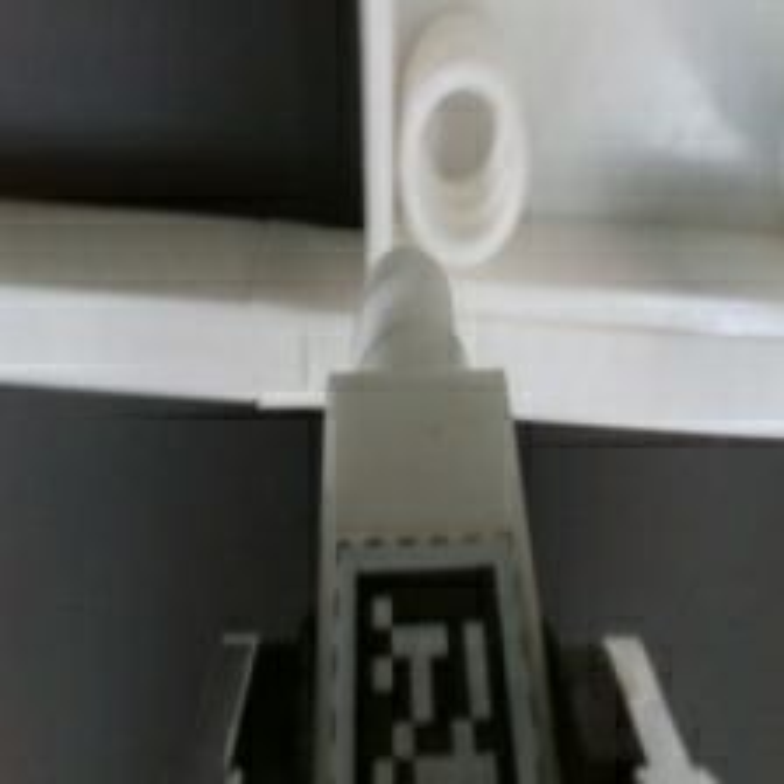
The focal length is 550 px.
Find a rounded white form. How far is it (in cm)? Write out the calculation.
Position in the image: (460, 222)
Edges: (400, 138), (526, 138)
Size in the image = 526 - 400 = 126 px
True size ≈ 3.3 cm
Distance from the camera = focal length * true size / size in the image = 550 * 3.3 / 126 = 14.4 cm
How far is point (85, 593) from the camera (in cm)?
24.9
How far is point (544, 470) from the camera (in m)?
0.219
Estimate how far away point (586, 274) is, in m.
0.164
